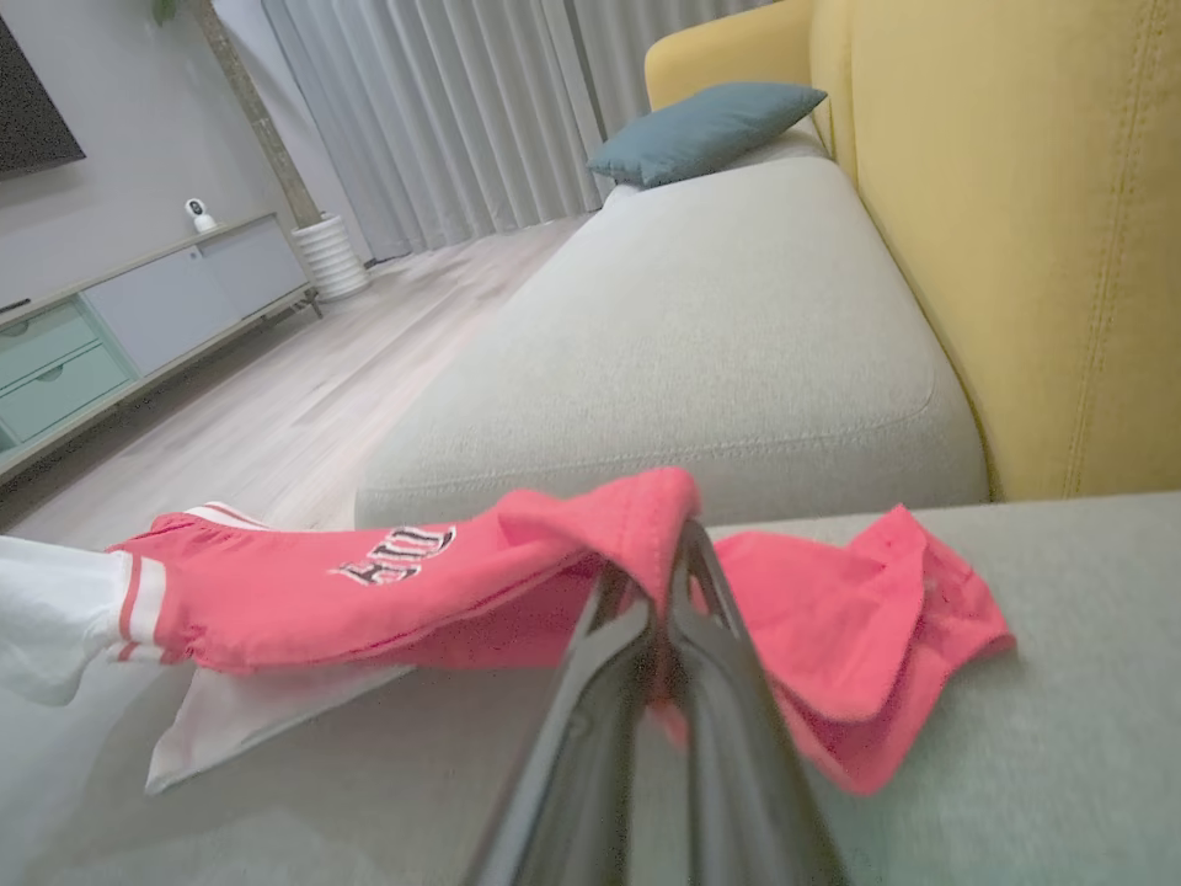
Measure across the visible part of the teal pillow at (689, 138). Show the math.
Actual size ≈ 51.9 cm
Edge pixels: (606, 175), (807, 87)
Size in the image = √((807 - 606)² + (175 - 87)²) = 219 px
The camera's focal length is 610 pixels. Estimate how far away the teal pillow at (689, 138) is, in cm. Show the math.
Depth = focal length · actual size / size in the image = 610 · 51.9 / 219 = 144.6 cm
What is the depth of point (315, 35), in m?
3.156
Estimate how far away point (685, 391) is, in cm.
50.1
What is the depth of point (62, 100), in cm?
211.7
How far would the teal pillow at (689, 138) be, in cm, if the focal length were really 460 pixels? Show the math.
Depth = focal length · actual size / size in the image = 460 · 51.9 / 219 = 109.0 cm
